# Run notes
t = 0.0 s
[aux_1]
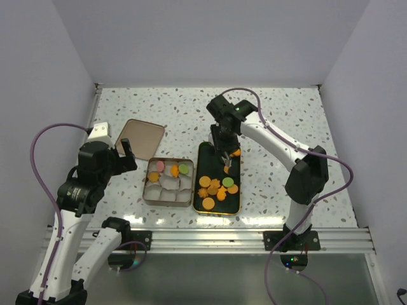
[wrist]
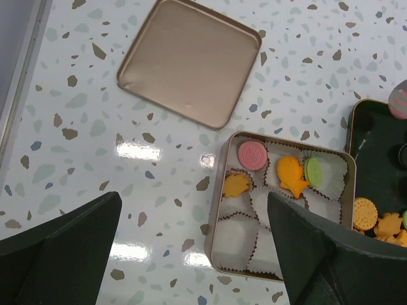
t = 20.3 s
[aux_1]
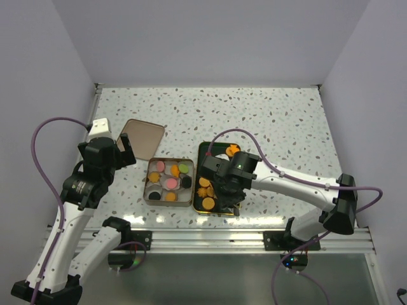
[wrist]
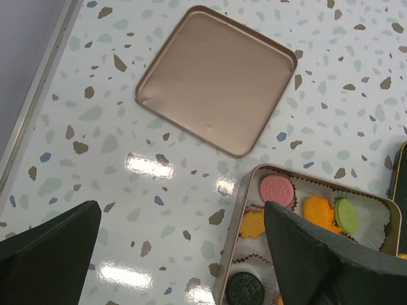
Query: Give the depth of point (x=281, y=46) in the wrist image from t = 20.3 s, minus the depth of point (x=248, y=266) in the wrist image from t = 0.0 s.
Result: 95 millimeters
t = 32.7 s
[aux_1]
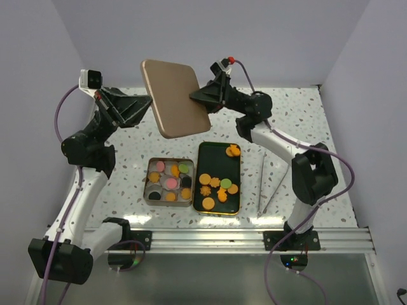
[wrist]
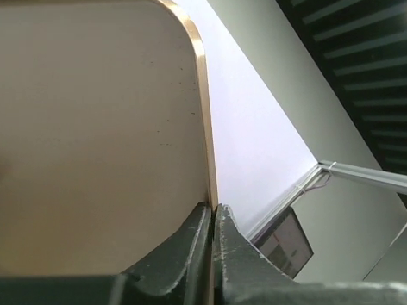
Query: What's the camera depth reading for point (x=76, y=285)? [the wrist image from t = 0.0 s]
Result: 96 millimeters
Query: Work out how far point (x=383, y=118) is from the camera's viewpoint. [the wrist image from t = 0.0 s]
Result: 427 millimeters
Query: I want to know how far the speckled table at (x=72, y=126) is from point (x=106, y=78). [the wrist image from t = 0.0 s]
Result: 88 millimeters
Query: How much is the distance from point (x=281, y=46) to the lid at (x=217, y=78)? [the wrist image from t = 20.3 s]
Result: 110 millimeters
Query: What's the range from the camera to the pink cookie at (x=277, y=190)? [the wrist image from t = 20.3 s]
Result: 360 millimeters
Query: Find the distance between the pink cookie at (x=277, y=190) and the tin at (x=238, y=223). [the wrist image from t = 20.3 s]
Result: 70 millimeters
